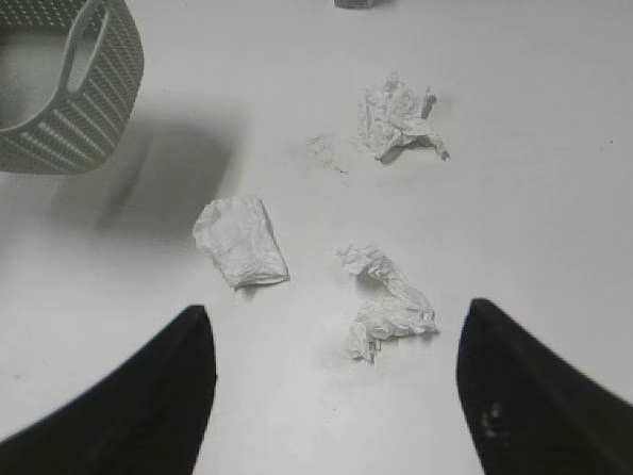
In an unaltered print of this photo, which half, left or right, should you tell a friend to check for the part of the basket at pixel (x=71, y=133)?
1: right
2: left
2: left
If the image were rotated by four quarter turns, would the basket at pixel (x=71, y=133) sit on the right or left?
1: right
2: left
2: left
